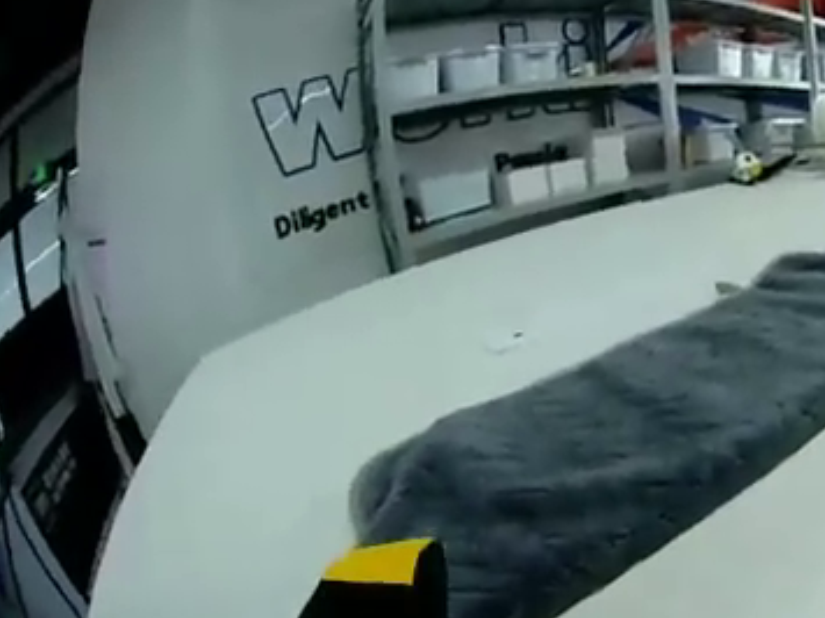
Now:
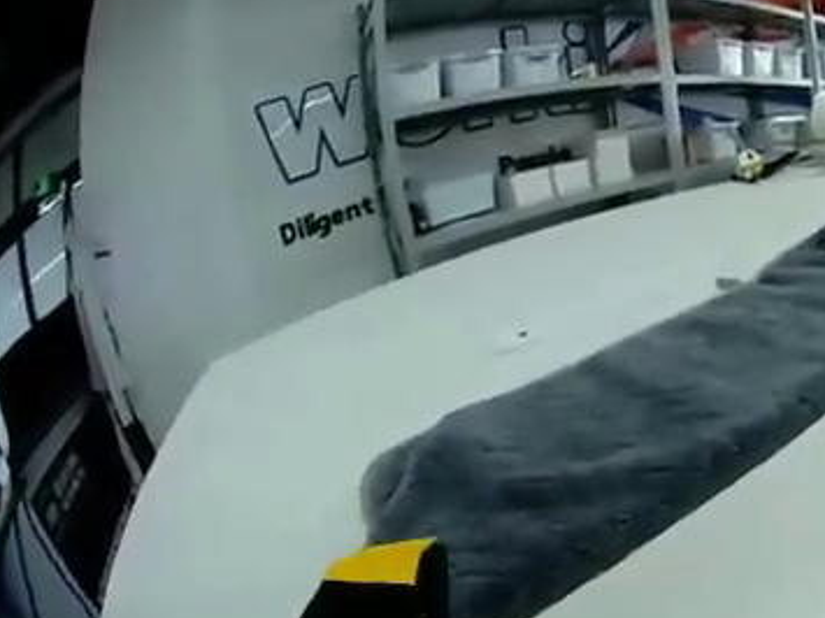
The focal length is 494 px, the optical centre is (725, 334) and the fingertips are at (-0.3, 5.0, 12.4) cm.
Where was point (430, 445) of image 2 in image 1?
[421, 451]
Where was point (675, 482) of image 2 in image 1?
[674, 496]
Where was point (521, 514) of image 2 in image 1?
[516, 526]
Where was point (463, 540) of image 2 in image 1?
[456, 552]
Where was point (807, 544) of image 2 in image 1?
[811, 563]
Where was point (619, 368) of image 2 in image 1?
[616, 373]
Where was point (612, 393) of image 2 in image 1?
[608, 401]
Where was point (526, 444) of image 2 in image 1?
[521, 453]
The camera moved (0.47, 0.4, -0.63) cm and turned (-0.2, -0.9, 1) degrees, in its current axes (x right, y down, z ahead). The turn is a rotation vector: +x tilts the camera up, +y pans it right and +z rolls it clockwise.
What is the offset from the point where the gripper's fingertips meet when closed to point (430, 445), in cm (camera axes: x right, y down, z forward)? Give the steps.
In image 1: (421, 451)
Lens distortion: too large to triangulate
Depth by eye ≈ 23.4 cm
Right of the camera ≈ -16.4 cm
Down from the camera ≈ 6.1 cm
From the fingertips = (right, down, depth) - fingertips = (-16.4, 6.1, 23.4) - (-0.3, 5.0, 12.4) = (-16.1, 1.1, 11.0) cm
Between the fingers? no
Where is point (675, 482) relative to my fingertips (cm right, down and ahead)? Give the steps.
In image 1: (674, 496)
Lens distortion: too large to triangulate
Depth by eye ≈ 21.7 cm
Right of the camera ≈ -2.3 cm
Down from the camera ≈ 6.7 cm
From the fingertips = (right, down, depth) - fingertips = (-2.3, 6.7, 21.7) - (-0.3, 5.0, 12.4) = (-2.0, 1.7, 9.3) cm
Between the fingers? no
